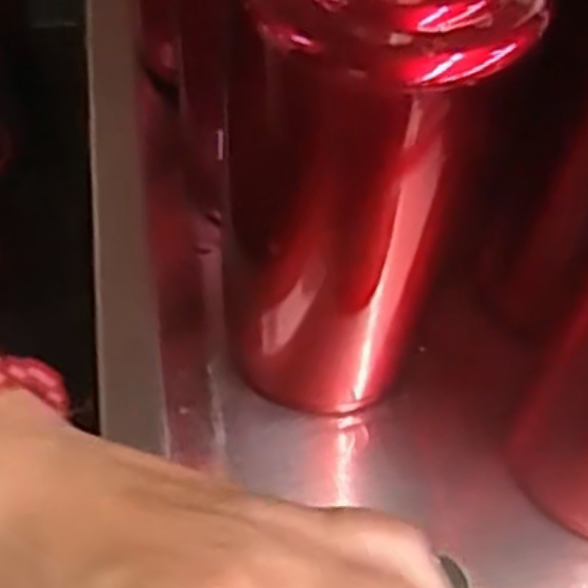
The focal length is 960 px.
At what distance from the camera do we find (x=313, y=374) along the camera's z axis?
1.159ft

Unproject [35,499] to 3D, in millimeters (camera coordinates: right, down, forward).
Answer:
(-55, 44, 200)

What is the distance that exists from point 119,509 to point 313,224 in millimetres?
154

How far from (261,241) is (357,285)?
0.056m

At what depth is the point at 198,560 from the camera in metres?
0.188

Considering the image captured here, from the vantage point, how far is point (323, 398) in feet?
1.169

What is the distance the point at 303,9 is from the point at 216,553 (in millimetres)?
137

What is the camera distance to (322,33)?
24.1 centimetres

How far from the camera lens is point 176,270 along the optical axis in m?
0.425

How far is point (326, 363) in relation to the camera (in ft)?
1.148

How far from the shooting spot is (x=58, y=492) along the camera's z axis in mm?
202

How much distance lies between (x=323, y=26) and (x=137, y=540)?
5.24 inches

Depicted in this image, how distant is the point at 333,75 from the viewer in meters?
0.242

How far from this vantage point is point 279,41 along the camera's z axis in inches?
9.72

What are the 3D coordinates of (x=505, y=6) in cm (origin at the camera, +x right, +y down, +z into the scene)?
(5.3, -7.2, 24.4)

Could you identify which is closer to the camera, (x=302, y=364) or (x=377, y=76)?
(x=377, y=76)

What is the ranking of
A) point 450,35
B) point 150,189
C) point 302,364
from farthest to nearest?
point 150,189
point 302,364
point 450,35

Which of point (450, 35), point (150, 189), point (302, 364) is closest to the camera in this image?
point (450, 35)

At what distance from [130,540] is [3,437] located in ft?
0.142

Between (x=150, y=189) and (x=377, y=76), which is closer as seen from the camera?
(x=377, y=76)

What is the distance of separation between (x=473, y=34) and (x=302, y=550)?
13.0 cm

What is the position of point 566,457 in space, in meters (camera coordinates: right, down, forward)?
(0.096, 0.058, 0.340)
